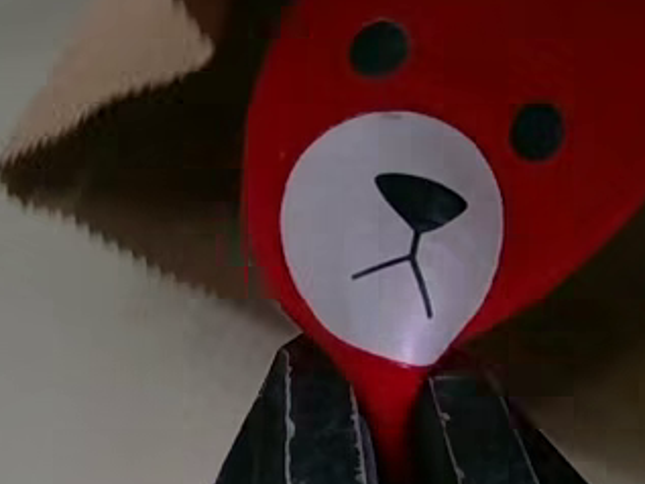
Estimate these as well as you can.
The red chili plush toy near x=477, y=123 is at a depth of 7.8 centimeters.
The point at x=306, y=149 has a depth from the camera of 8.0 centimeters.
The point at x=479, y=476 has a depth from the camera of 6.4 centimeters.
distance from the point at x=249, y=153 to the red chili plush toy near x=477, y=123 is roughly 2.3 centimeters
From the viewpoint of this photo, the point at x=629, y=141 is 8.1 centimeters away.
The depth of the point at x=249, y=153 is 8.2 centimeters.
